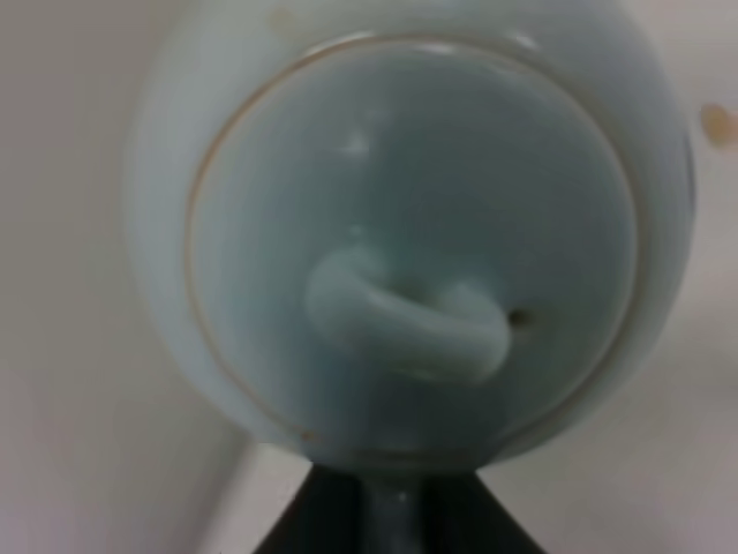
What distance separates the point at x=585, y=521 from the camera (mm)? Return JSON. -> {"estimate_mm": 243}
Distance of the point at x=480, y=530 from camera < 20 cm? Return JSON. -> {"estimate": true}
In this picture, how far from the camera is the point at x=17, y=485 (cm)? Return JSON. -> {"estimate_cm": 34.2}
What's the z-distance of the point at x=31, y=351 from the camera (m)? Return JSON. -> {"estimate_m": 0.323}
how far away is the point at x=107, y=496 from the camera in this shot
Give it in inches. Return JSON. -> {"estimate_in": 14.0}
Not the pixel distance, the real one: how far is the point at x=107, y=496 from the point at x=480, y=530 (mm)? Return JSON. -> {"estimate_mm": 316}
